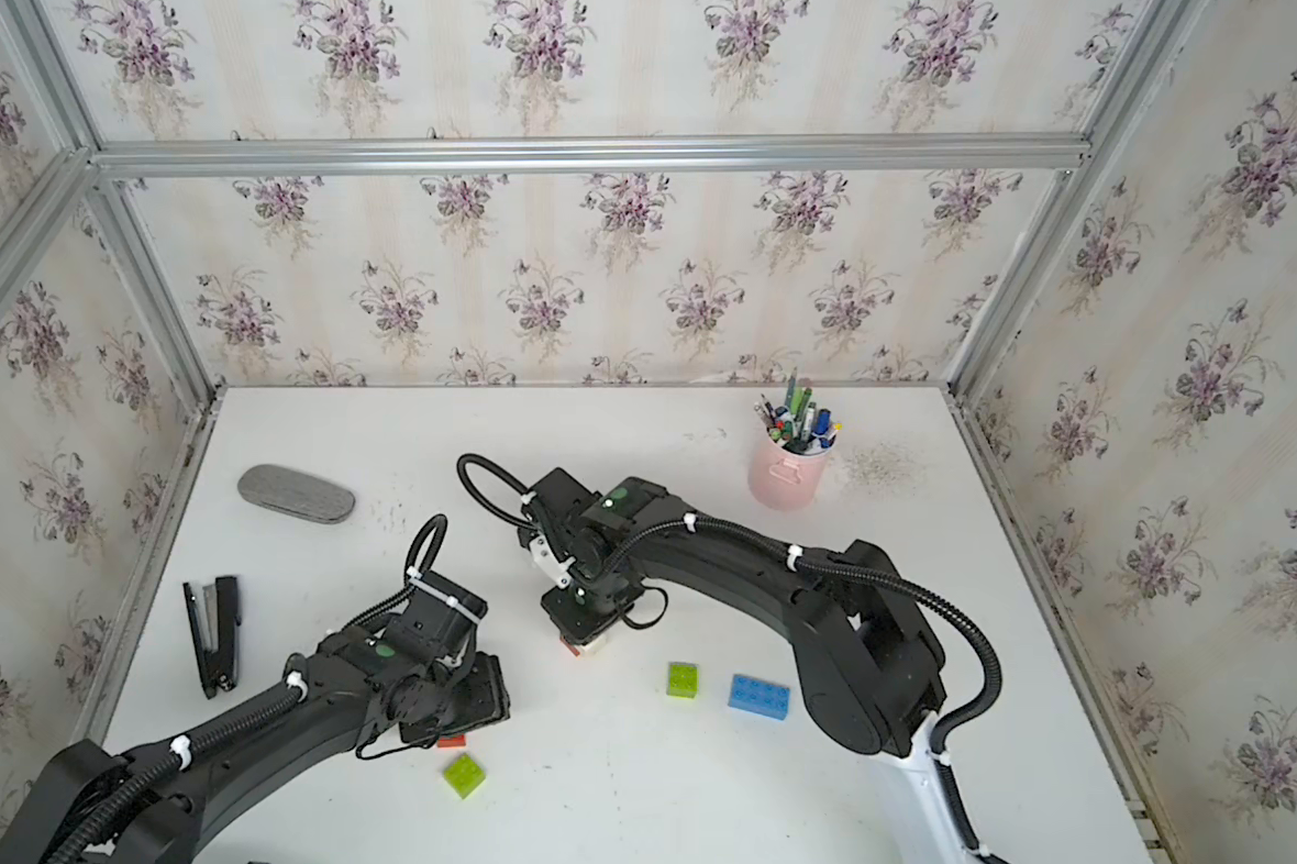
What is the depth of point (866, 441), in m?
1.164
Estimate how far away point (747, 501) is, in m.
1.097
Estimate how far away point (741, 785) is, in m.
0.860
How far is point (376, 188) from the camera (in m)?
1.022
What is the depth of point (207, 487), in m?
1.093
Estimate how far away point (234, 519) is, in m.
1.061
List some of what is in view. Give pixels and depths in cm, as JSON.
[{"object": "blue lego brick", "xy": [746, 693], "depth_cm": 89.7}, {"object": "lime green lego brick", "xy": [464, 775], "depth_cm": 84.0}, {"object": "black stapler", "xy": [215, 606], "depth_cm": 95.2}, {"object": "grey oval eraser", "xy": [291, 490], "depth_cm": 104.6}, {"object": "pens in cup", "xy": [798, 427], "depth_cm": 105.8}]
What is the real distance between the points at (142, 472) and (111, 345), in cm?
17.7
